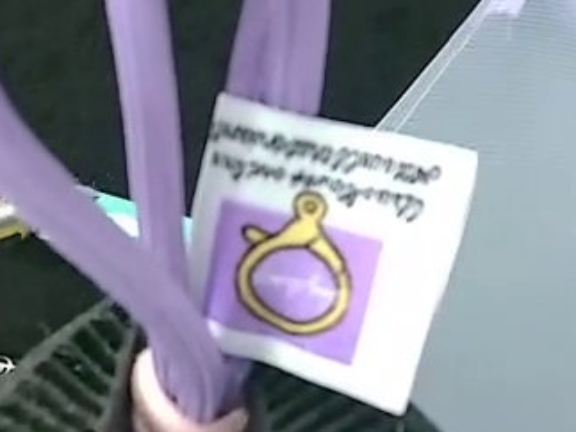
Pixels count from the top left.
What's the depth to point 312,25?
A) 0.037 meters B) 0.059 meters C) 0.092 meters D) 0.024 meters
Answer:
C
How far away from the viewer does point 550,249 sit?
A) 0.281 meters B) 0.571 meters C) 1.162 meters D) 0.138 meters
Answer:
A
Find which of point 246,138 and point 27,341 lies farther from the camera.
A) point 246,138 B) point 27,341
Answer:
B
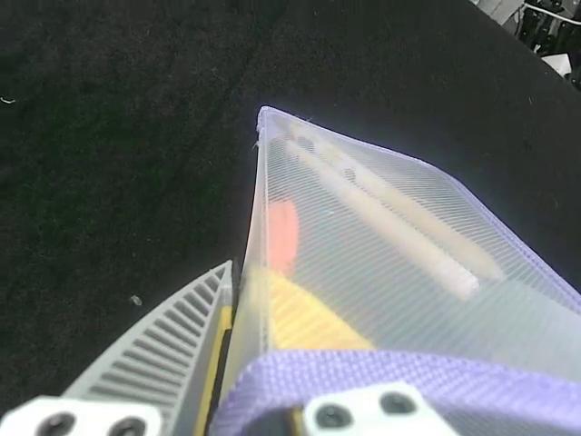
What's the depth to point 263,130?
A) 0.253 meters B) 0.501 meters
Answer:
A
How far away from the viewer does point 537,94 sit?
A) 0.310 meters B) 0.168 meters
Answer:
A
Find which of point 29,201 and point 268,64 lies farther from the camera.
A) point 268,64 B) point 29,201
Answer:
A
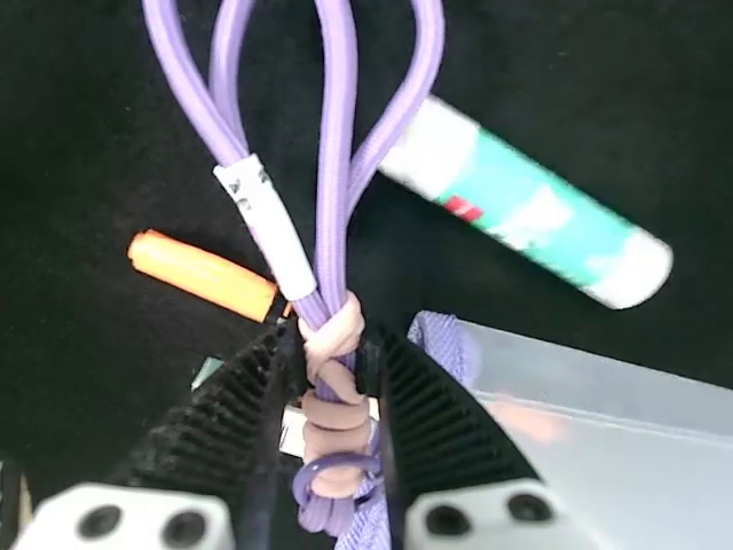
What's the depth to the white-and-teal glue stick @ 527,218?
A) 0.911 meters B) 0.478 meters C) 0.131 meters D) 0.250 meters
Answer:
C
How far away from the viewer does the orange marker @ 201,276 sit?
A) 0.252 meters B) 0.150 meters C) 0.089 meters D) 0.423 meters
Answer:
B
Find which of point 147,293 and point 351,456 lies farther from the camera.
A) point 351,456 B) point 147,293
Answer:
B
